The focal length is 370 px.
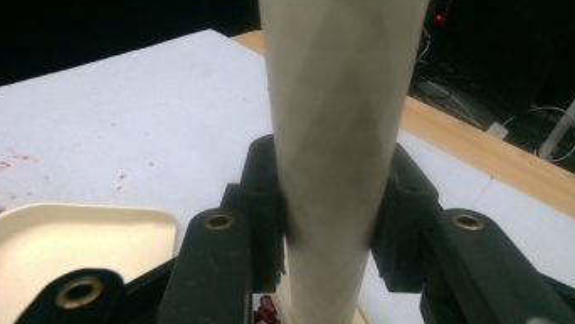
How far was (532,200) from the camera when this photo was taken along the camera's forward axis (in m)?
0.294

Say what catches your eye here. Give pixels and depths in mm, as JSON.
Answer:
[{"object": "brush handle", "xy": [340, 121], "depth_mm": 61}]

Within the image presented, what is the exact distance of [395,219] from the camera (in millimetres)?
78

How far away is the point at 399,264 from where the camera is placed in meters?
0.082

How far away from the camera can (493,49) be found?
1545 mm

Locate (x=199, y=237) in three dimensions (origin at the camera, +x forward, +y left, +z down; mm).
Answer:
(68, 16, 14)

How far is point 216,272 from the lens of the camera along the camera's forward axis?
59mm

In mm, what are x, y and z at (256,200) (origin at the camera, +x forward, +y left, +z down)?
(78, 7, 8)

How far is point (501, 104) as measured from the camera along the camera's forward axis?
157.6 cm

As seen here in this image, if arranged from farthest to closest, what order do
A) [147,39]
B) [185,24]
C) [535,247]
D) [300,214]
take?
[185,24], [147,39], [535,247], [300,214]

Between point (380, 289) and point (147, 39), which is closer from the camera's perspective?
point (380, 289)

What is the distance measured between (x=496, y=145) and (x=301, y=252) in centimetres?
36.6

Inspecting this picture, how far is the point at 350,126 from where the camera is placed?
62 millimetres

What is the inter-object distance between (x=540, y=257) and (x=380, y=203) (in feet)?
0.774

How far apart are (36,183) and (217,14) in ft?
3.983

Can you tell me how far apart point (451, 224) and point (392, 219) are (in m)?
0.012

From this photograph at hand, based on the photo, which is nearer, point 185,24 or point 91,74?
point 91,74

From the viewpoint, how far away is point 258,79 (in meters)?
0.407
